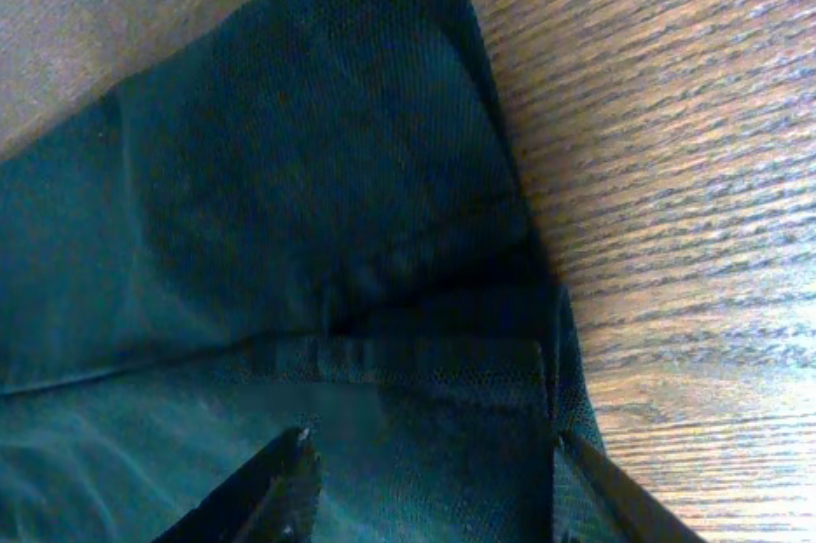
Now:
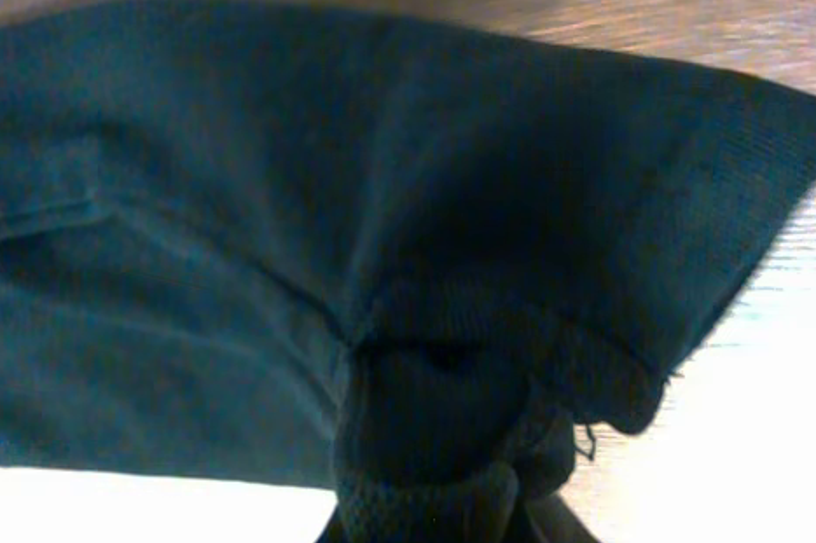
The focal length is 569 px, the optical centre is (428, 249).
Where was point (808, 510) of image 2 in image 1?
out of view
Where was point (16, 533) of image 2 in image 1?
out of view
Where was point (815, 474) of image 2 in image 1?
out of view
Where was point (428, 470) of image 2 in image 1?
on the gripper
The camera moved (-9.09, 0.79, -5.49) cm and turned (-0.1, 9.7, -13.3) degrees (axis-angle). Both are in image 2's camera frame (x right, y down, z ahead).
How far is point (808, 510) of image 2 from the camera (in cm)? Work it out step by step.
In image 1: out of view, so can't triangulate
Estimated depth ≈ 17.7 cm
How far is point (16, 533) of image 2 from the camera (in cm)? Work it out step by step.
In image 1: out of view, so can't triangulate
Estimated depth ≈ 32.2 cm
